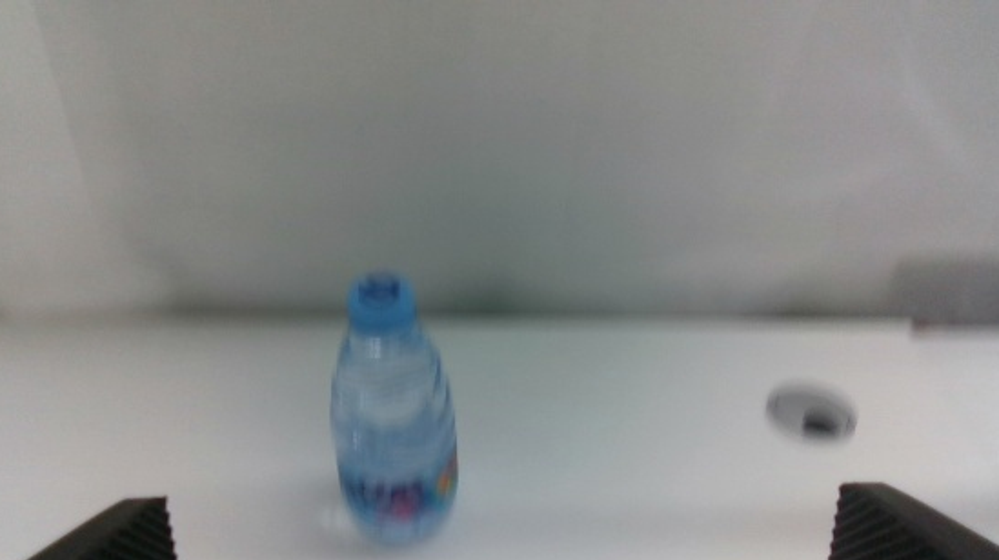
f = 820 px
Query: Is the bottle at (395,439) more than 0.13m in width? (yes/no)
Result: no
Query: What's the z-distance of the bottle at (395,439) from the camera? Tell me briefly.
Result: Depth: 0.396m.
